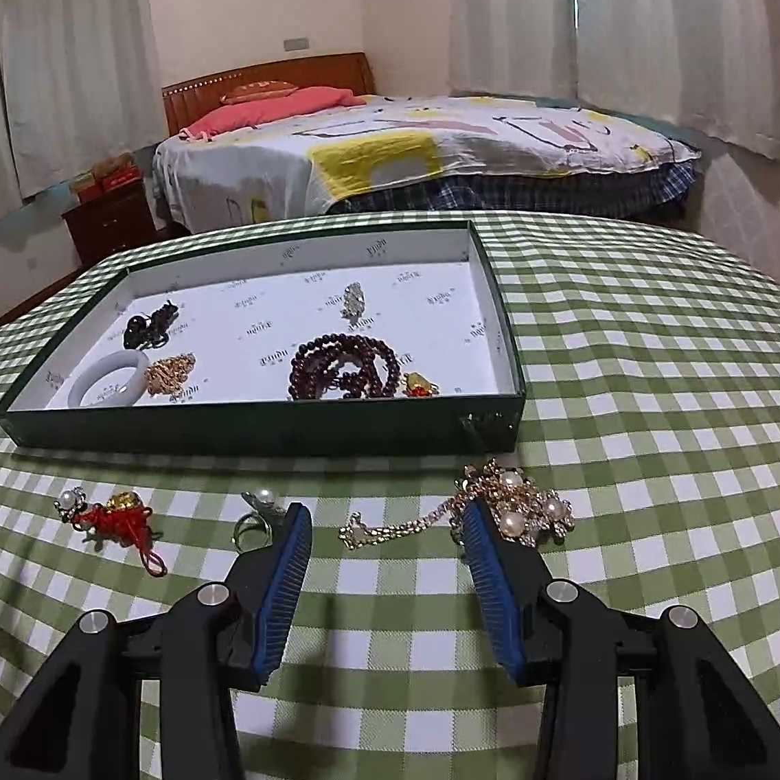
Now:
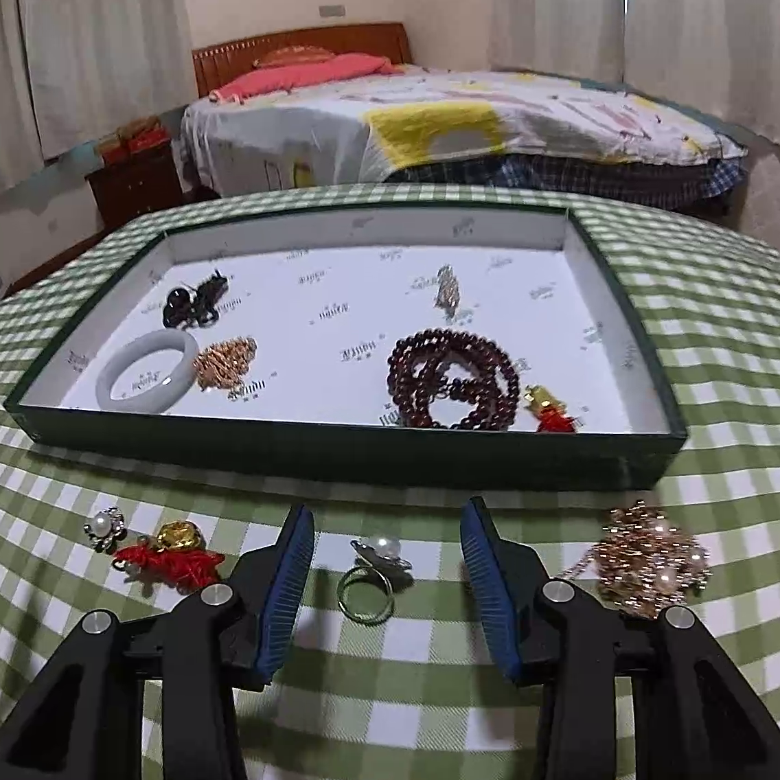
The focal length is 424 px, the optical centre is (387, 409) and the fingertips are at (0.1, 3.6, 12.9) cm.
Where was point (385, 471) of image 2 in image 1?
[278, 445]
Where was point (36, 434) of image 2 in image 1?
[19, 438]
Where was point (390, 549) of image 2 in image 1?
[270, 497]
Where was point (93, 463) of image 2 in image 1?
[64, 457]
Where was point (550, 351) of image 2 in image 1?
[435, 345]
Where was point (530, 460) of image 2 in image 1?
[387, 425]
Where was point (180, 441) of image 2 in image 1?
[127, 430]
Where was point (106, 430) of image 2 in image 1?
[75, 430]
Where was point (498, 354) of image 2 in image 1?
[383, 350]
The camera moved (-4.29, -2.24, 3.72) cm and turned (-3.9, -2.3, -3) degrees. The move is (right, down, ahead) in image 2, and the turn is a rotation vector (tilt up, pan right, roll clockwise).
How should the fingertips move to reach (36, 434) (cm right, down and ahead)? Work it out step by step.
Same point in image 1: (19, 438)
Lens distortion: too large to triangulate
Depth ≈ 18.0 cm
Right of the camera ≈ -20.3 cm
Down from the camera ≈ 1.4 cm
Offset = (right, down, depth) - fingertips = (-20.3, 1.4, 18.0) - (0.1, 3.6, 12.9) = (-20.4, -2.2, 5.1) cm
Would the fingertips close on that exact spot? no
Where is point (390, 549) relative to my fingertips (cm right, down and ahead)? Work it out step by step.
Same point in image 1: (270, 497)
Lens distortion: small
With the camera's turn undone = (270, 497) rotated by (3.9, 2.3, 3) degrees = (286, 461)
Parallax in x = 286 - 390 = -104 px
Pixels from centre = 286 - 387 = -101 px
Depth = (focal length * move right - pixels from centre * move ahead) / parallax = (424 * (-4.29) - (-101) * 3.72) / (-104) = (-1818.96 - (-375.72)) / (-104) = -1443.24 / (-104) = 13.9 cm
Right of the camera = (x - centre x) * depth / focal length = (390 - 387) * 13.9 / 424 = 0.1 cm
Down from the camera = (y - centre y) * depth / focal length = (549 - 409) * 13.9 / 424 = 4.6 cm
Offset = (right, down, depth) - fingertips = (0.1, 4.6, 13.9) - (0.1, 3.6, 12.9) = (0.0, 1.0, 1.0) cm
Would the fingertips close on that exact spot? maybe
